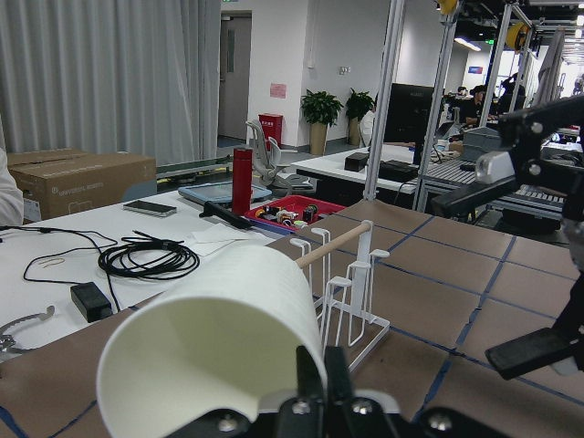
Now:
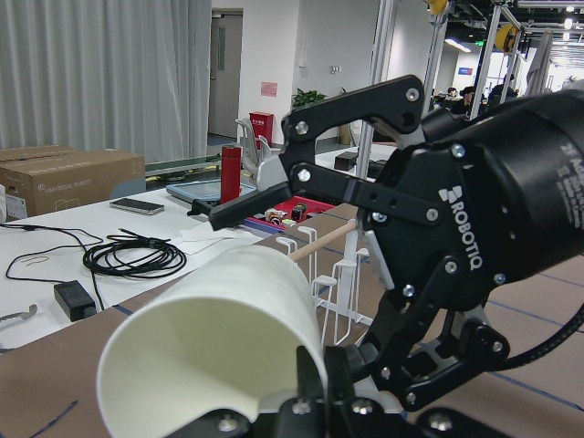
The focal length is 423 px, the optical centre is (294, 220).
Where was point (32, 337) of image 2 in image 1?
[50, 337]
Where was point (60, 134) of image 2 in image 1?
[73, 138]
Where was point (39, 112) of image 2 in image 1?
[52, 116]
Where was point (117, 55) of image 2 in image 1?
[128, 58]
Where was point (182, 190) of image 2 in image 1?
[194, 192]
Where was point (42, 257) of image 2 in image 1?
[58, 259]
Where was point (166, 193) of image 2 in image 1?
[178, 195]
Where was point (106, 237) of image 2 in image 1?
[120, 239]
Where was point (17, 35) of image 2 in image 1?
[31, 40]
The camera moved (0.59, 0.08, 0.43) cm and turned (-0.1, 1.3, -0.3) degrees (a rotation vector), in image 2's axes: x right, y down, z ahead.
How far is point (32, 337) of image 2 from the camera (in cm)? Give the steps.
In image 1: (50, 337)
Lens distortion: small
With the camera's turn undone = (50, 337) rotated by (0.1, -1.3, 0.3) degrees = (37, 336)
Shift in x = 37 - 32 = 5 px, too small to triangulate
Depth ≈ 72.3 cm
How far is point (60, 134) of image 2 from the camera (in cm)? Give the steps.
In image 1: (73, 138)
Lens distortion: small
With the camera's turn undone = (73, 138) rotated by (0.1, -1.3, 0.3) degrees = (61, 135)
Shift in x = 61 - 60 = 1 px, too small to triangulate
Depth ≈ 345.1 cm
